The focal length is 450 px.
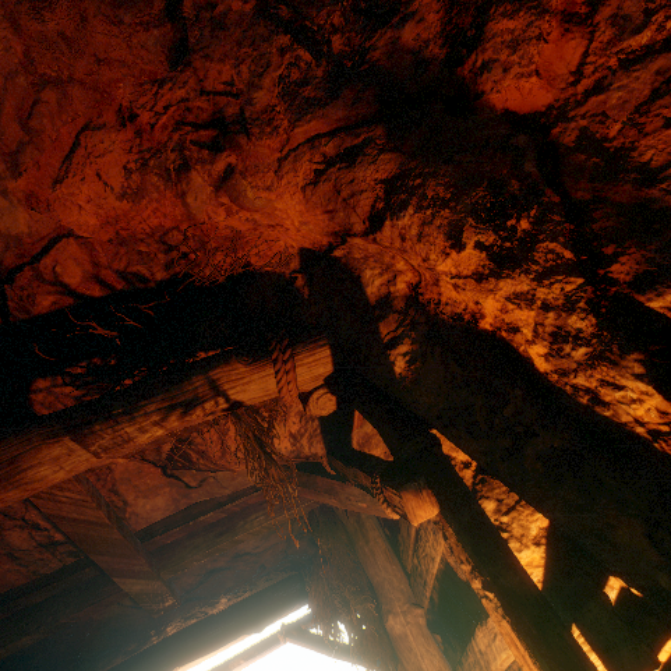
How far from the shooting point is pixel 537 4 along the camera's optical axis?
1350mm

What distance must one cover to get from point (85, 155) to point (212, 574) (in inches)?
200

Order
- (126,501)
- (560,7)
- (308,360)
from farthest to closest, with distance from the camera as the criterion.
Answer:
1. (126,501)
2. (308,360)
3. (560,7)

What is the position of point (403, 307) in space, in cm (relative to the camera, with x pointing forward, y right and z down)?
(255, 39, -17)

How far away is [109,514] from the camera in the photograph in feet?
11.6

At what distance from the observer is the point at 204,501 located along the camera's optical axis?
457 centimetres

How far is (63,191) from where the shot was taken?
2217 millimetres

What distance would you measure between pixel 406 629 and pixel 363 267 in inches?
134

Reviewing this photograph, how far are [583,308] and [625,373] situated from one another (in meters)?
0.24

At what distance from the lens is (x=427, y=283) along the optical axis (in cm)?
236

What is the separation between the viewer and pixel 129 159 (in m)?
2.13

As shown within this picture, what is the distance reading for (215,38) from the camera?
2.01 meters

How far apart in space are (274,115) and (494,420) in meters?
1.81

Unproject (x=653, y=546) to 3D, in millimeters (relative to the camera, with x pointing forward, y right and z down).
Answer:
(1699, 1174, 766)

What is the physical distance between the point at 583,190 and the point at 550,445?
3.55 feet

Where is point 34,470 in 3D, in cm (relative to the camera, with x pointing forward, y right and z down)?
(239, -153, 68)

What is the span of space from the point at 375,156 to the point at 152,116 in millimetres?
1095

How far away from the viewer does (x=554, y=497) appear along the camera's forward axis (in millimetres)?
1953

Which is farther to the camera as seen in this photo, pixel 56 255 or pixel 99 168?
pixel 56 255

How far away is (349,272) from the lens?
8.95 ft

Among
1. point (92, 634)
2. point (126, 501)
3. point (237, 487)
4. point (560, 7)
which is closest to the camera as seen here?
point (560, 7)

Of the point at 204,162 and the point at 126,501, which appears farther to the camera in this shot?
the point at 126,501

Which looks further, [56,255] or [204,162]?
[56,255]
